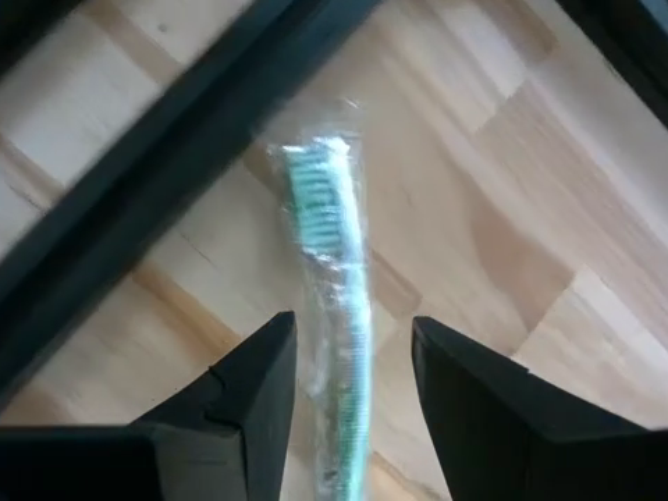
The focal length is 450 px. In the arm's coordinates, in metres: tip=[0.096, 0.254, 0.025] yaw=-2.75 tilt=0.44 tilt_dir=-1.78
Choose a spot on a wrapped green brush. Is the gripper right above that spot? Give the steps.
Wrapped green brush: at (333, 301)
Going straight down, the gripper lands at: (338, 326)
Offset right in the picture ~ -0.002 m
Offset up in the picture ~ 0.006 m
Picture right, in the arm's axes = (cos(yaw), sin(yaw)) = (cos(-2.75), sin(-2.75)) = (-0.924, -0.382)
Picture up, in the arm's axes = (-sin(yaw), cos(yaw)) = (0.382, -0.924)
Move = offset right * picture right + offset up * picture up = -0.002 * (-0.924, -0.382) + 0.006 * (0.382, -0.924) = (0.004, -0.005) m
Target = tip + move = (0.096, 0.254) + (0.004, -0.005) = (0.100, 0.249) m
Length of the move = sqrt(0.004**2 + (-0.005)**2) = 0.006 m
Lined up (within 0.02 m)? 0.006 < 0.02, so yes
